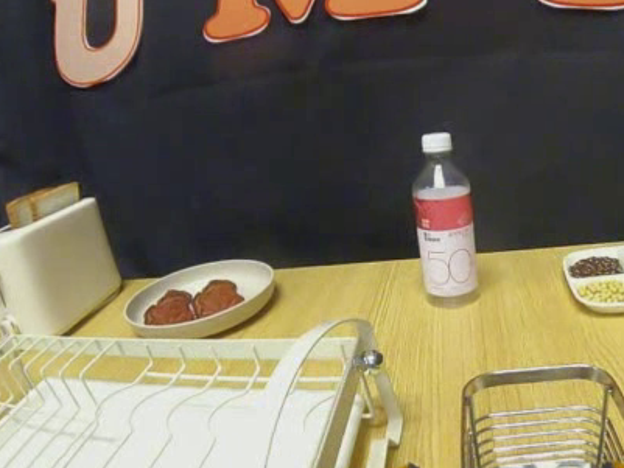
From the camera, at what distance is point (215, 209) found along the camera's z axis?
0.794 meters

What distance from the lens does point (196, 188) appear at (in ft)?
2.615

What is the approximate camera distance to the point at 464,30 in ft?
1.973

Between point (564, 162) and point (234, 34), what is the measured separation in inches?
20.52

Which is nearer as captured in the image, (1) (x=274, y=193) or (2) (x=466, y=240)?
(2) (x=466, y=240)

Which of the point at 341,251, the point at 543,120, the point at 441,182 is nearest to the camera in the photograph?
the point at 441,182

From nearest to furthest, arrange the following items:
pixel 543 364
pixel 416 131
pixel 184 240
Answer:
pixel 543 364, pixel 416 131, pixel 184 240

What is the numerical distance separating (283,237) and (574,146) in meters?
0.439

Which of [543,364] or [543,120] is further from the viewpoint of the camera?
[543,120]

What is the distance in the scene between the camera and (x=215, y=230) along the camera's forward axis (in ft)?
2.639

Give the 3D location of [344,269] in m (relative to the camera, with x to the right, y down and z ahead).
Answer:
(0.042, 0.053, 0.666)

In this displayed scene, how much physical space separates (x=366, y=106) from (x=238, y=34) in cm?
23.9

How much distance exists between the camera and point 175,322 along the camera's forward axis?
54.5 centimetres

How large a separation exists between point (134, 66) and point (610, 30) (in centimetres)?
72.4

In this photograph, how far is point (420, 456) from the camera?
0.270m

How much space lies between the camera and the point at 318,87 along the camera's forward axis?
68.8cm

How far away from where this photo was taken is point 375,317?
1.635ft

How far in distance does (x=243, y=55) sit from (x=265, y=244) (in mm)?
324

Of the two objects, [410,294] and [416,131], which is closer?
[410,294]

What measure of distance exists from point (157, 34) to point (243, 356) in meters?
0.644

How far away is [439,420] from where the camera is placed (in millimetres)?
305

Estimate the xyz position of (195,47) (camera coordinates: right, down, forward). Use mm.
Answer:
(-204, -321, 735)

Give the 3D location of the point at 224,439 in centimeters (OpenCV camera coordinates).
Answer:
(-7.1, 15.7, 32.8)
